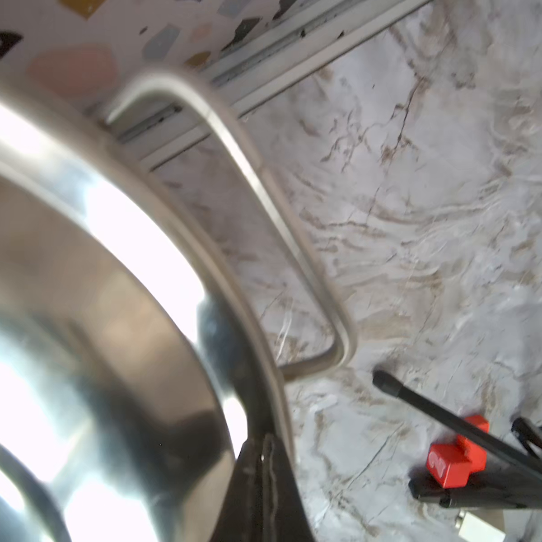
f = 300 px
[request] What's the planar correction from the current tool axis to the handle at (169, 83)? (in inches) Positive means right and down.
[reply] (-0.9, -3.7)
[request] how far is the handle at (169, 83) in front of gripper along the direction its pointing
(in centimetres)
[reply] 1.9
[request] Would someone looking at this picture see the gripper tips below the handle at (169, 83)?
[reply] yes
